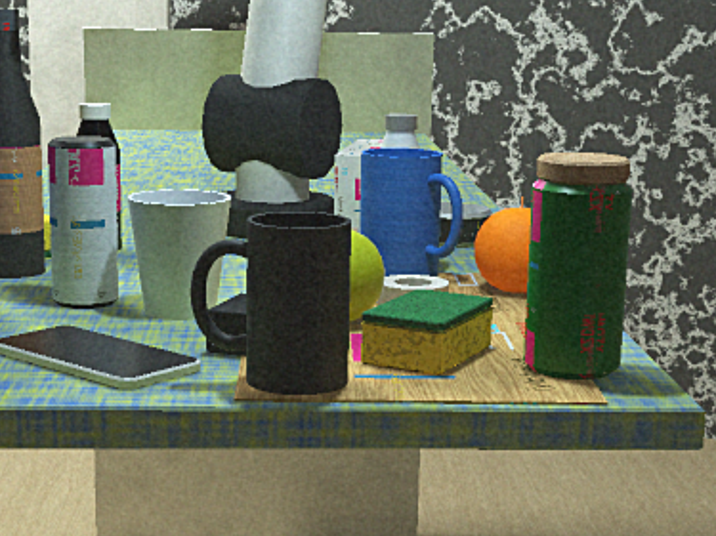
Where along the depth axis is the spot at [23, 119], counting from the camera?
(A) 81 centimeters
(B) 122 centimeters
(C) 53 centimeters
(B) 122 centimeters
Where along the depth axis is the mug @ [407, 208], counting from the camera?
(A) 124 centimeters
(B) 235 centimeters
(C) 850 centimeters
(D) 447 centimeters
(A) 124 centimeters
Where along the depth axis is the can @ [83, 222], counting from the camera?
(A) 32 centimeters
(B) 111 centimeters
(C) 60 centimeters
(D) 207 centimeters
(B) 111 centimeters
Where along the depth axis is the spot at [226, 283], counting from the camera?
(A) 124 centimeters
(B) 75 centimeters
(A) 124 centimeters
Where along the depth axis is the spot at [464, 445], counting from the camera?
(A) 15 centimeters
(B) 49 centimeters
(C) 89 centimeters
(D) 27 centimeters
(C) 89 centimeters
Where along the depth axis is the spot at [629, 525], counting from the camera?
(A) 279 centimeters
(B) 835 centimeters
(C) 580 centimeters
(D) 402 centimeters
(A) 279 centimeters
